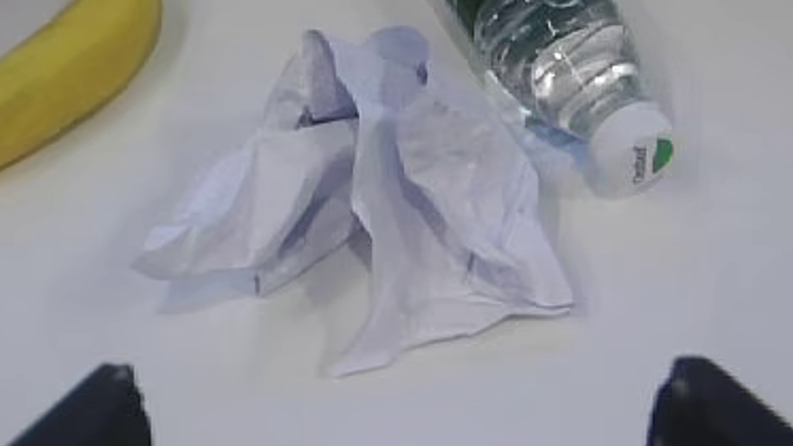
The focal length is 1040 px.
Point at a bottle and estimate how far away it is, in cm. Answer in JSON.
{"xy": [543, 26], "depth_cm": 42.8}
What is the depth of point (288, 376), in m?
0.384
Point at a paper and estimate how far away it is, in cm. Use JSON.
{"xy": [373, 143], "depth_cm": 37.0}
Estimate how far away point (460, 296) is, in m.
0.394
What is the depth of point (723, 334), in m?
0.385
